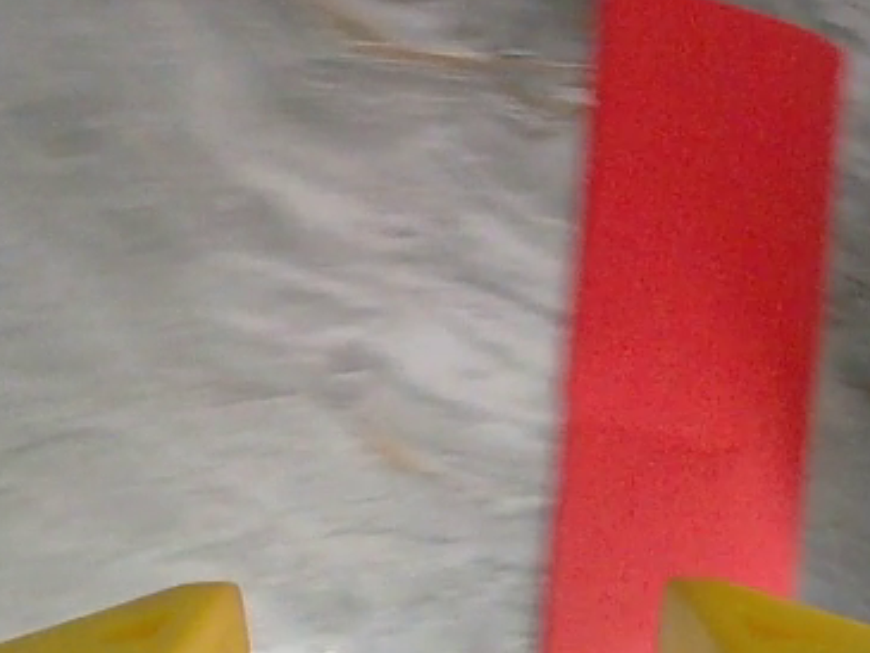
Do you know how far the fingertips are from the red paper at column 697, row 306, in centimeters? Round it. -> Roughly 16 centimeters.
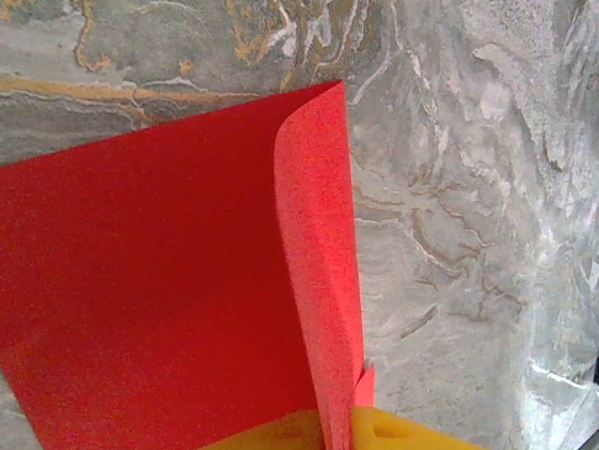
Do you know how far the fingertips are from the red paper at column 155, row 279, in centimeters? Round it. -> Roughly 5 centimeters.
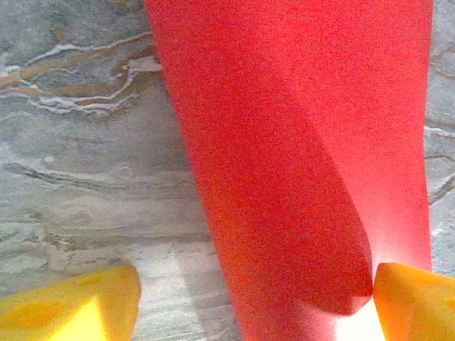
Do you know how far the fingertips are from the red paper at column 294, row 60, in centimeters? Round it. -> Roughly 6 centimeters.
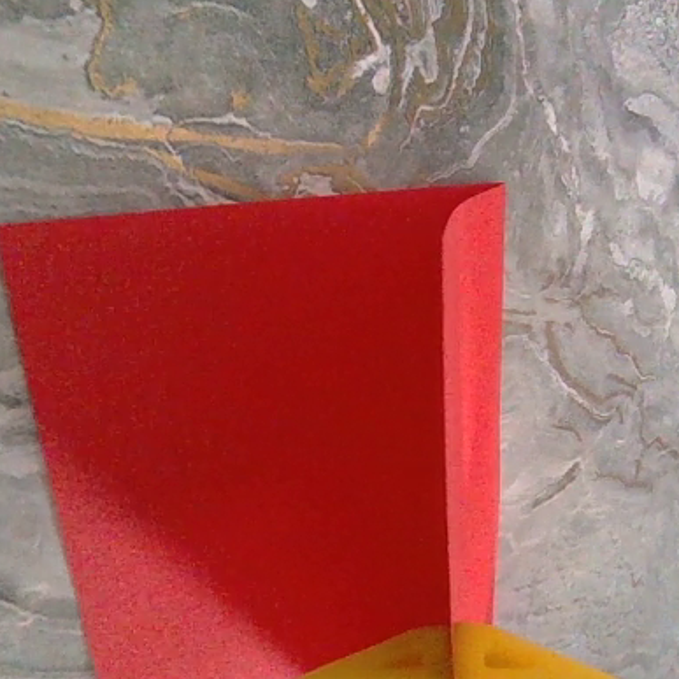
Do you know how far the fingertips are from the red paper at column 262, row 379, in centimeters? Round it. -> Roughly 5 centimeters.
